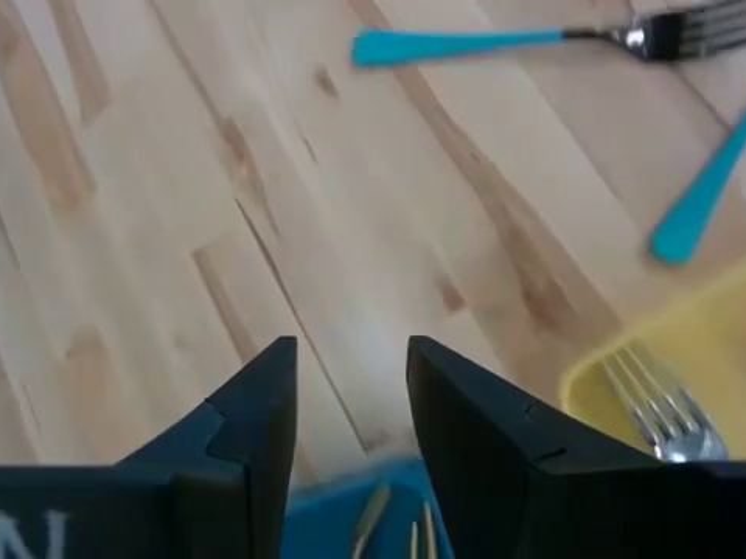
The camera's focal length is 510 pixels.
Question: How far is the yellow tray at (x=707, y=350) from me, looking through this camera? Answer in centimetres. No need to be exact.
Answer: Approximately 23 cm.

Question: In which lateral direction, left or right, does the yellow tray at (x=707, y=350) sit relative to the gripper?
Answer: right

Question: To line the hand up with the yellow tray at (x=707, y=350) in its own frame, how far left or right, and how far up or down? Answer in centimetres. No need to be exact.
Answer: Right 17 cm / down 6 cm.

